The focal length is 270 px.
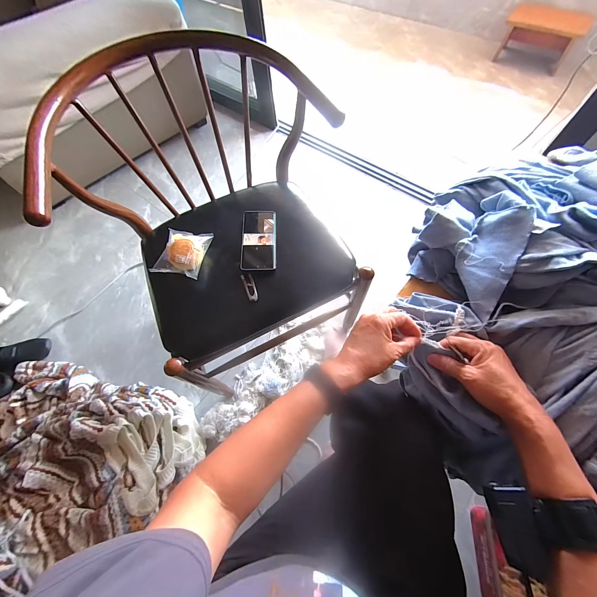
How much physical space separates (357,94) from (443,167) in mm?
597

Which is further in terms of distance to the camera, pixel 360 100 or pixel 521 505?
pixel 360 100

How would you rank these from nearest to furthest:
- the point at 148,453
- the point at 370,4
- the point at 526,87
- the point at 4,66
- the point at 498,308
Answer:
the point at 498,308 → the point at 148,453 → the point at 4,66 → the point at 526,87 → the point at 370,4

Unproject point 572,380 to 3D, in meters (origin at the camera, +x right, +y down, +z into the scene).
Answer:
(0.315, 0.095, 0.311)

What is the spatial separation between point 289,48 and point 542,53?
3.999ft

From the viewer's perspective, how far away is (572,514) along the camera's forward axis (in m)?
0.25

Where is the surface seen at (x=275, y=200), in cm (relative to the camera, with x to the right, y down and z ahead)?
(-5.7, -23.9, 65.7)

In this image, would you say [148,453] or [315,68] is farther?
[315,68]

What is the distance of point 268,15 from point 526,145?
1.55m

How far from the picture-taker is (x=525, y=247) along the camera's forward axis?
0.36 meters

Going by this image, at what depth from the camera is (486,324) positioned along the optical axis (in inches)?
14.50

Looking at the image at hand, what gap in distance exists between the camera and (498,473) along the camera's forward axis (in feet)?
1.15

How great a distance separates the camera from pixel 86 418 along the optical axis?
70.5cm

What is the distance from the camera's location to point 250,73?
126.0 centimetres

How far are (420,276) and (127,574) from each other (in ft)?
1.60

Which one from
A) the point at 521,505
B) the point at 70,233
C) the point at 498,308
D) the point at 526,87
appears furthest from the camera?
the point at 526,87

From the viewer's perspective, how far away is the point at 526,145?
3.414ft

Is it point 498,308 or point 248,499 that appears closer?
point 248,499

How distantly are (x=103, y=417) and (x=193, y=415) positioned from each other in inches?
9.06

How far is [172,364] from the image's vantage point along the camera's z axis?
51.6 centimetres

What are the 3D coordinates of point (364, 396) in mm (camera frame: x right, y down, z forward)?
(107, 159, 438)

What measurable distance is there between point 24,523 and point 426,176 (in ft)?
5.32

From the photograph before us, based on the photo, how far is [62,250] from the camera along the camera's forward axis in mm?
1135
